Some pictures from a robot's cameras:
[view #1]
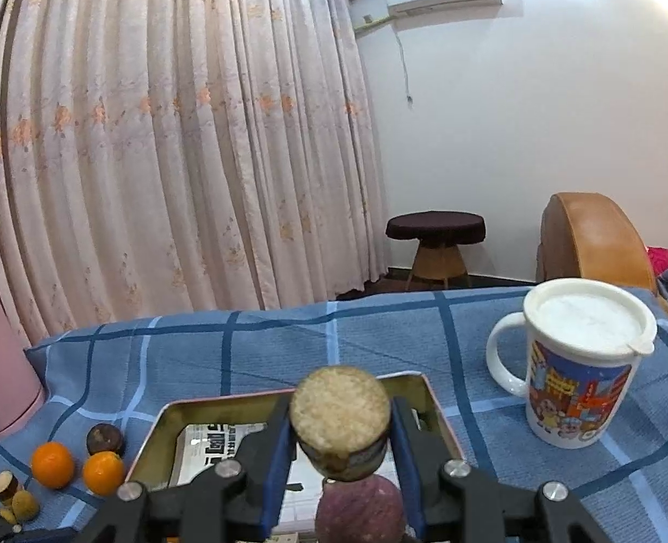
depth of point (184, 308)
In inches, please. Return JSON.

{"result_in": 49.5}

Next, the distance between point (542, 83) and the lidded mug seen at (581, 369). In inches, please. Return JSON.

{"result_in": 93.0}

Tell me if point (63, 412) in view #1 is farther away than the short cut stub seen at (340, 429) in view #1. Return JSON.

{"result": true}

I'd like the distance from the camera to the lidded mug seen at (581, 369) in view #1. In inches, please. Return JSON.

{"result_in": 5.7}

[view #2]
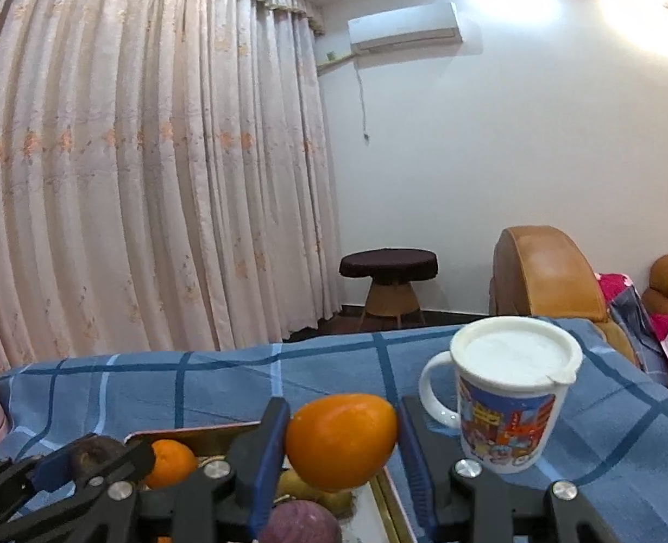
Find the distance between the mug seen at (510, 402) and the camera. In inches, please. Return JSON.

{"result_in": 6.8}

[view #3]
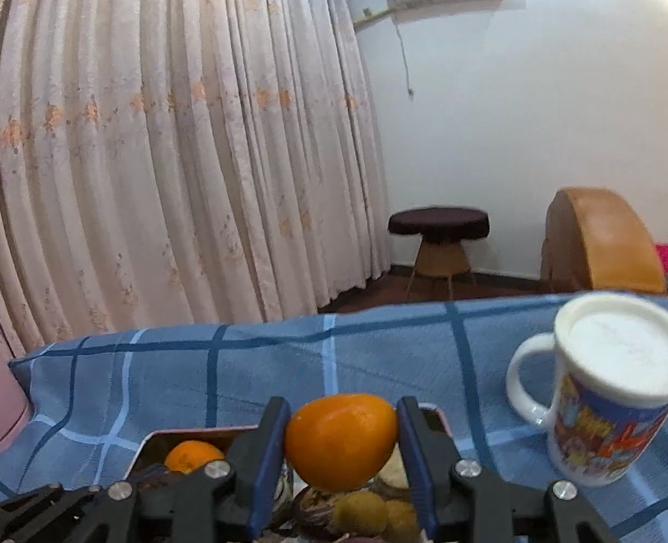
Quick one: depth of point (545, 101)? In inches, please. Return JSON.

{"result_in": 65.0}

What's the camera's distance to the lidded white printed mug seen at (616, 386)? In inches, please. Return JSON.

{"result_in": 4.1}

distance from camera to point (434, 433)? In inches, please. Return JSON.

{"result_in": 3.5}

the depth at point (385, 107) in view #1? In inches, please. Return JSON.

{"result_in": 91.5}

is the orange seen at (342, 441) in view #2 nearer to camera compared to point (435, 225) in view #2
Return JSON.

{"result": true}

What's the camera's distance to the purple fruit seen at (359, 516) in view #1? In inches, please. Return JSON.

{"result_in": 4.7}

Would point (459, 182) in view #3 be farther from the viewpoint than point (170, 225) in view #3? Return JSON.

{"result": true}

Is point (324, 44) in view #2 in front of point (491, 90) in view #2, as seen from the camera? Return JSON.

{"result": false}

